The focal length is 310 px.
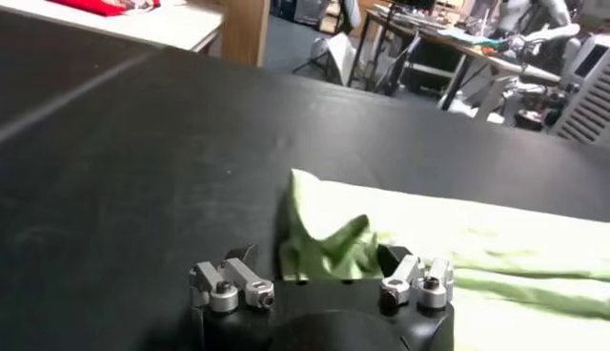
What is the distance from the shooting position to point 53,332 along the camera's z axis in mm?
159

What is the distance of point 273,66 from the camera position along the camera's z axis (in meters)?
3.357

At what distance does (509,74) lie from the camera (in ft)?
4.811

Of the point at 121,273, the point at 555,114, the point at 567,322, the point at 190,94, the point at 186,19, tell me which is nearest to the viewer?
the point at 121,273

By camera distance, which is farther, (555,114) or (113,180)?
(555,114)

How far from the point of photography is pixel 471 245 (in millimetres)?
278

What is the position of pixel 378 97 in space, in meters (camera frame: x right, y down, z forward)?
(0.138, -0.148, 0.588)

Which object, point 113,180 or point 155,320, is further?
point 113,180

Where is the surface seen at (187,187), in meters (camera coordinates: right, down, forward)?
(-0.102, 0.009, 0.271)

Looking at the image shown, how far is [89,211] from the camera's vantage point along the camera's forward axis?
22.6 cm

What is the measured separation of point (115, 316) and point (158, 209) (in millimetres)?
88

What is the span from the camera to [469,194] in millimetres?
376

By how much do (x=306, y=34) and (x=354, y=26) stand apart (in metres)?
1.797

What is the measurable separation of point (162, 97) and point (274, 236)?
0.849 feet

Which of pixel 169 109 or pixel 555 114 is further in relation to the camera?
pixel 555 114

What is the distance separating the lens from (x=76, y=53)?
1.453 ft

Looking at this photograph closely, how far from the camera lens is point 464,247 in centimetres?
27.4

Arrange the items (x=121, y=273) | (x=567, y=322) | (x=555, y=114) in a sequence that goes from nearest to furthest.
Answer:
(x=121, y=273), (x=567, y=322), (x=555, y=114)

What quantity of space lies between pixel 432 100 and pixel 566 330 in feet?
12.383

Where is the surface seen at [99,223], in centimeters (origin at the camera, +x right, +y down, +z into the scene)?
(-14.6, 3.3, 21.9)

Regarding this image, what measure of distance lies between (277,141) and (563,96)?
167.7cm

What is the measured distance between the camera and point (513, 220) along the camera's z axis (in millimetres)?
326

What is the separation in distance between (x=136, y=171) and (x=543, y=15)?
10.138 feet
